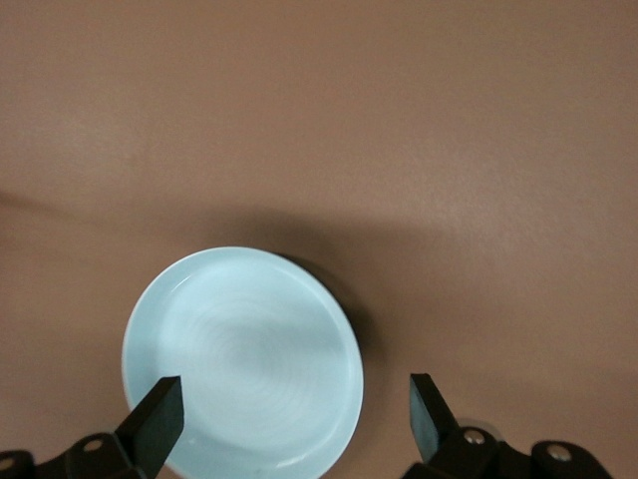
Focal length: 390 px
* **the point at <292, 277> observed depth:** 279 millimetres.
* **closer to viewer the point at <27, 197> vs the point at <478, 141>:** The point at <478, 141>.
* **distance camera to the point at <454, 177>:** 268 millimetres.
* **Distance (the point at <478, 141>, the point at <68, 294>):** 354 millimetres.
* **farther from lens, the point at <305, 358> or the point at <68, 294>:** The point at <68, 294>.
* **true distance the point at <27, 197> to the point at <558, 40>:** 432 millimetres.
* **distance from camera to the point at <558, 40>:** 252 millimetres.
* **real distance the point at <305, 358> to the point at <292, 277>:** 62 millimetres.
